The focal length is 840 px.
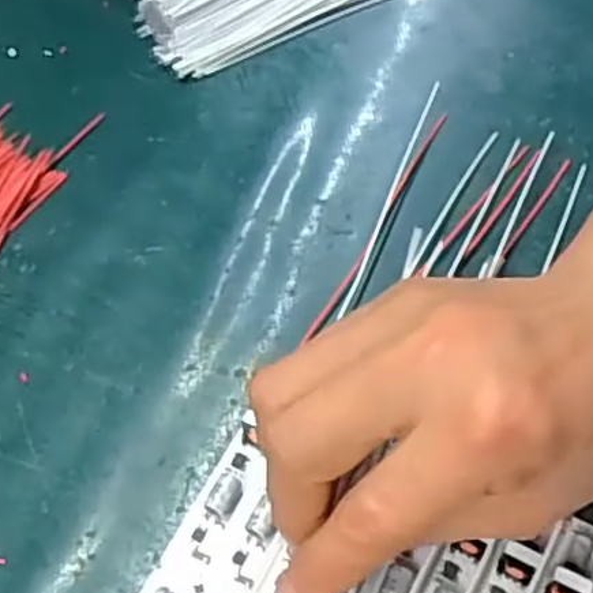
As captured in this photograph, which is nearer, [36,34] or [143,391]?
[143,391]

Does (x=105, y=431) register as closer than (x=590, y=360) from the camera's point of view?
No

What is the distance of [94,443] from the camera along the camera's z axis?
0.920 ft

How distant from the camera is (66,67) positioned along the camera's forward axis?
368mm

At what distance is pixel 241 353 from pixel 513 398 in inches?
5.05

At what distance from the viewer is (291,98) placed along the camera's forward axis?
36.3 cm

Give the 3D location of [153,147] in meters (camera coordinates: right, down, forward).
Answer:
(-0.060, -0.062, 0.346)

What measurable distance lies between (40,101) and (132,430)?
0.519 feet

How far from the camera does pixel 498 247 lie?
32.5 centimetres

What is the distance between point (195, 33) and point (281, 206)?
0.098 metres

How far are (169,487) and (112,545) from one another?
0.083ft

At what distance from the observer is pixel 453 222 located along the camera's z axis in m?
0.329

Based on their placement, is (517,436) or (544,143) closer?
(517,436)

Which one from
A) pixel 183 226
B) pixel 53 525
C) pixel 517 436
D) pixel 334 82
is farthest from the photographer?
pixel 334 82

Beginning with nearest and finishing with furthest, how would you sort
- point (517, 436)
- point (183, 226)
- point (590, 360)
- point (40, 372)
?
point (517, 436), point (590, 360), point (40, 372), point (183, 226)

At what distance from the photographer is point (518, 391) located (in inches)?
7.61

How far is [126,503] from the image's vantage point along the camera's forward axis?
0.886 ft

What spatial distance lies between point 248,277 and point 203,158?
0.193 ft

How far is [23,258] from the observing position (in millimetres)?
318

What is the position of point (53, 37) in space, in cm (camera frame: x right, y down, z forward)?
(-11.1, -11.8, 37.6)

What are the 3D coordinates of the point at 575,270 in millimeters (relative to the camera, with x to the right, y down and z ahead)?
(83, -8, 251)

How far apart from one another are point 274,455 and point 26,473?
0.343 ft

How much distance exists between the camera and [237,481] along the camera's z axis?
270 mm
